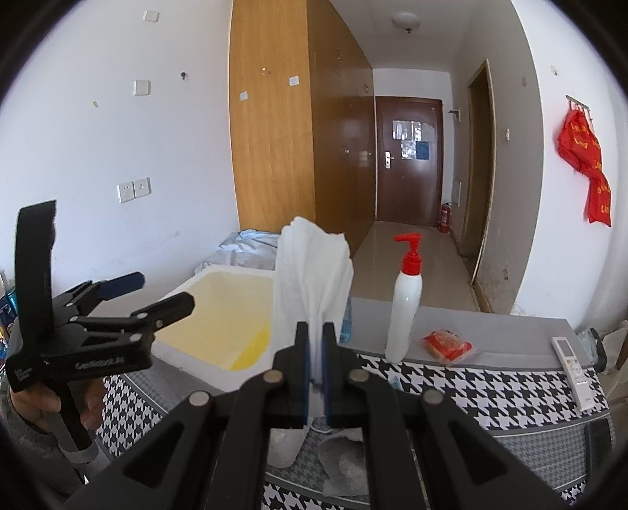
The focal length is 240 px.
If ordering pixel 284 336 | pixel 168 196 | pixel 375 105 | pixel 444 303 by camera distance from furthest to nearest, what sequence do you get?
pixel 375 105 → pixel 444 303 → pixel 168 196 → pixel 284 336

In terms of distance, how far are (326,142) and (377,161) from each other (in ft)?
7.508

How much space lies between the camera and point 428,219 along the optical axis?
3.430 metres

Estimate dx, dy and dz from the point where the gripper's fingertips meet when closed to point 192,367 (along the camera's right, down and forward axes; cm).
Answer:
(-9.3, 3.9, 2.3)

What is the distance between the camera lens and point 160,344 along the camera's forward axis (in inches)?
6.75

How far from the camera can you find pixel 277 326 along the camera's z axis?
0.418 feet

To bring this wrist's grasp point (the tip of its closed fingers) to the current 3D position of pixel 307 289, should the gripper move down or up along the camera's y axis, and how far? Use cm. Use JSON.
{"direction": "up", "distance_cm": 2.4}

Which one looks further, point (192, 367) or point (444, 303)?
point (444, 303)

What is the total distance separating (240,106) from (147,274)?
3.796ft

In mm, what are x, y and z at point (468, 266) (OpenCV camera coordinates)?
(1622, -1, 2177)

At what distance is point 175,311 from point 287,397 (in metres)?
0.117

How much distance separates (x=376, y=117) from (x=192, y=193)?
10.091 feet

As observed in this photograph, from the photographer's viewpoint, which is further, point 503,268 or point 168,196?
point 503,268

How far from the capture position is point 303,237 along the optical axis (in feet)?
0.512

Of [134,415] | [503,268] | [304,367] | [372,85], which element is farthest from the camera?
[372,85]

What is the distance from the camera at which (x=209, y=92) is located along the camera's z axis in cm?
107.9

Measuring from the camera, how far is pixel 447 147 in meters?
2.838

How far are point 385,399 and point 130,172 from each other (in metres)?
1.239

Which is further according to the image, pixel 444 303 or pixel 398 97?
pixel 398 97

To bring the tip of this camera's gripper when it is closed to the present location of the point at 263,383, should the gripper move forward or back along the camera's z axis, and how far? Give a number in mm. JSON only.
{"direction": "back", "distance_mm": 57}

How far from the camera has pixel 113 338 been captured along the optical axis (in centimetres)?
9.9

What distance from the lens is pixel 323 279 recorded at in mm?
141

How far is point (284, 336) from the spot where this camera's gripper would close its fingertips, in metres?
0.018

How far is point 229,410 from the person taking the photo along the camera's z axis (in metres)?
0.064

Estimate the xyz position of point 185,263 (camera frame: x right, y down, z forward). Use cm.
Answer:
(-73.6, -1.9, 123.2)

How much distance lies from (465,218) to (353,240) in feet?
4.408

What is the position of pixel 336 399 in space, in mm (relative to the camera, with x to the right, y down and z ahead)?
(7, 42, 68)
